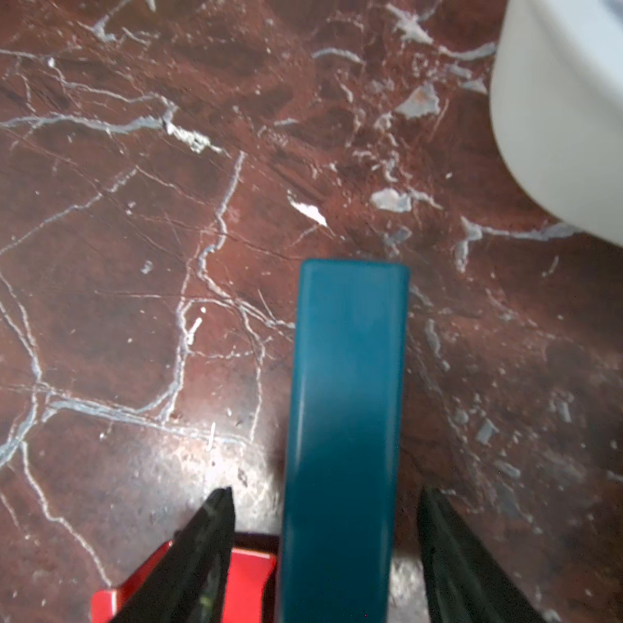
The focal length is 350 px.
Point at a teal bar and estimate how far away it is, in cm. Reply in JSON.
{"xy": [337, 541], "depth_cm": 8.2}
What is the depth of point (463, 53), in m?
0.115
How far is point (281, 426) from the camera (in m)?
0.118
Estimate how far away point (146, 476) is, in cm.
12.3
